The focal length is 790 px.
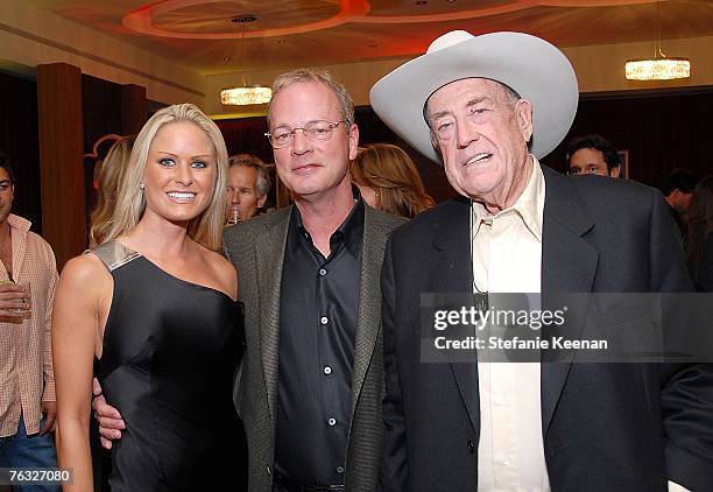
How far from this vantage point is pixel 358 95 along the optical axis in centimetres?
1127

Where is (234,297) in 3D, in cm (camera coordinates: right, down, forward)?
(-37, 16, 237)

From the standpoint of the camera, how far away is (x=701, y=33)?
9.95m

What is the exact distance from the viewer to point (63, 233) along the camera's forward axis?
27.3 feet

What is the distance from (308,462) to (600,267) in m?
0.96

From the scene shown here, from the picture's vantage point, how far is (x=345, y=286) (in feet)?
7.20

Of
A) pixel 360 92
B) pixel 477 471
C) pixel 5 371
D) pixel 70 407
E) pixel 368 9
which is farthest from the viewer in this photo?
pixel 360 92

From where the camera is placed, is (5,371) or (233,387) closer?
(233,387)

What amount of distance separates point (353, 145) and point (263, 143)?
10077 millimetres

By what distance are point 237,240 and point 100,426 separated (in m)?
0.66

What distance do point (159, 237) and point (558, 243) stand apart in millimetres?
1142

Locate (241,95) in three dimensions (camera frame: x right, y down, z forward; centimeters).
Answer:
(-134, -177, 924)

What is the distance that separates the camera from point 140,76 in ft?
34.0

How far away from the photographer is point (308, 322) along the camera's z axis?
2180 mm

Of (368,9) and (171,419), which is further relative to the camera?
(368,9)

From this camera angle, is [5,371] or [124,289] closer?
[124,289]

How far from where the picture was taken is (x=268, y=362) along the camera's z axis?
83.6 inches

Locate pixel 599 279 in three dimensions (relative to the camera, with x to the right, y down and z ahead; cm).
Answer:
(51, 7, 166)

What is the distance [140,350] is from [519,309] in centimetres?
100

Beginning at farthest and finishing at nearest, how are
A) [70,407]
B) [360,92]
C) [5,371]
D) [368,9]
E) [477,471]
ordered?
1. [360,92]
2. [368,9]
3. [5,371]
4. [70,407]
5. [477,471]

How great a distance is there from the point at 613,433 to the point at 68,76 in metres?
7.96

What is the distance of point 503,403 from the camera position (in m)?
1.70

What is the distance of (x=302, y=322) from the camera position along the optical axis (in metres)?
2.18
